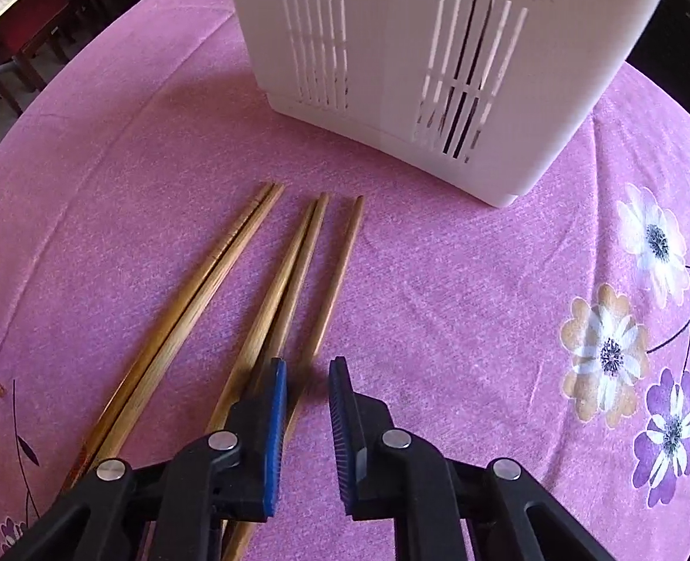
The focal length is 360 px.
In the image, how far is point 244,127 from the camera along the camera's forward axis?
6.63 inches

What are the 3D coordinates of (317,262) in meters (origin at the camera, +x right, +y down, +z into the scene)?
(-0.011, -0.007, 0.145)

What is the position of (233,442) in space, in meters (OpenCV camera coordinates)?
(-0.025, 0.038, 0.075)

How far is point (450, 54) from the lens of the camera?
92mm

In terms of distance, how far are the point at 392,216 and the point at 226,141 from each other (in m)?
0.091

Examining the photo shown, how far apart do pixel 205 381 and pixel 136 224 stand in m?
0.083

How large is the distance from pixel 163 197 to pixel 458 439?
16.8 centimetres

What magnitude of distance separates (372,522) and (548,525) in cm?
7.8

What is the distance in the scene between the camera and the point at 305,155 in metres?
0.162

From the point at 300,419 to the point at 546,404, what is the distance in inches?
3.96

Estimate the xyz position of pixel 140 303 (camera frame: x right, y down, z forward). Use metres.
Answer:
(-0.088, 0.010, 0.139)

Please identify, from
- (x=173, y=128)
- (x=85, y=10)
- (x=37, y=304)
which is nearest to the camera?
(x=37, y=304)

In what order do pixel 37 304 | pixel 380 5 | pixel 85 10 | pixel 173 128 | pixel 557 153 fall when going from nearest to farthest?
pixel 380 5
pixel 557 153
pixel 37 304
pixel 173 128
pixel 85 10

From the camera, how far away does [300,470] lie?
119 mm

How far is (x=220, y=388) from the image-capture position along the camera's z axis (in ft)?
0.422

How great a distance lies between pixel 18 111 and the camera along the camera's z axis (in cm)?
114.0

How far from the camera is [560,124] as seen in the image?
0.093m

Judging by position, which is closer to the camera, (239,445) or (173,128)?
(239,445)

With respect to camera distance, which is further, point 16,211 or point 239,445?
point 16,211

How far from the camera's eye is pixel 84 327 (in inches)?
5.30

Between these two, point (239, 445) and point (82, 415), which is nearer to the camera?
point (239, 445)

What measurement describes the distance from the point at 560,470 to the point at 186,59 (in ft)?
1.011

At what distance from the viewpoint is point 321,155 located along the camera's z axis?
162 mm
